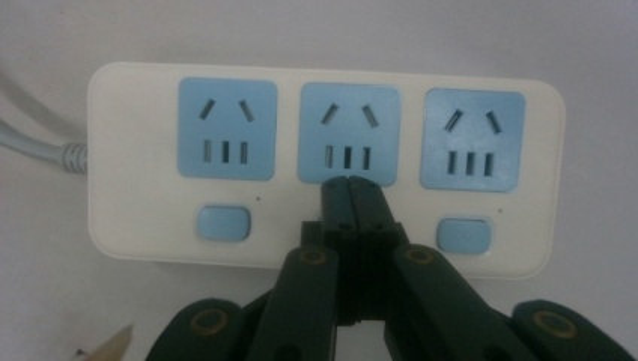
Input: is the surface at [288, 130] further away than 58 millimetres from cam
Output: Yep
Input: Okay, how far behind the surface at [282, 206] does the surface at [583, 136] sit? I need it in mm. Tell me briefly.
Output: 27 millimetres behind.
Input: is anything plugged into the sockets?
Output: no, nothing's plugged in
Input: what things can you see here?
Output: a power strip with its cord, and a dark gripper
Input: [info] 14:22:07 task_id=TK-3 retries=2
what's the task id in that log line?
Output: the task id is TK-3.
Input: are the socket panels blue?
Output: yes, light blue
Input: Does the gap between the lens and the strip at [324, 91] exceed 71 millimetres?
Output: Yep
Input: Taking depth into account, what's the distance between the strip at [324, 91] and the surface at [282, 206]? I need it in mm. Tell me briefly.
Output: Approximately 42 millimetres.
